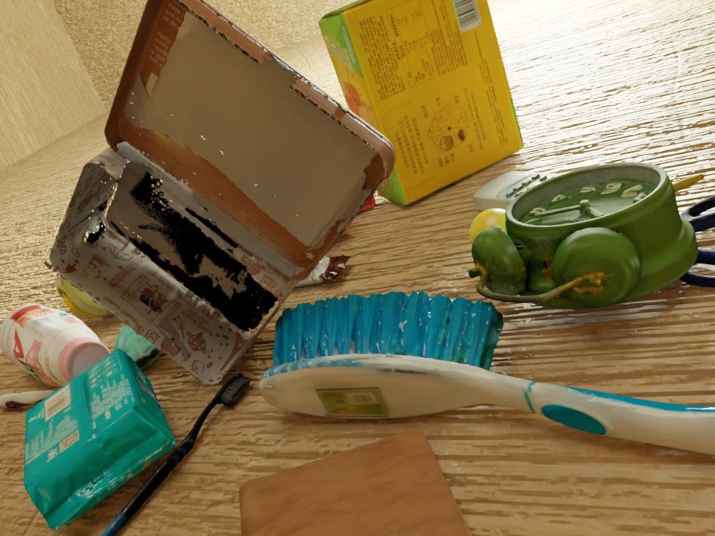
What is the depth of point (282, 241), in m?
0.677
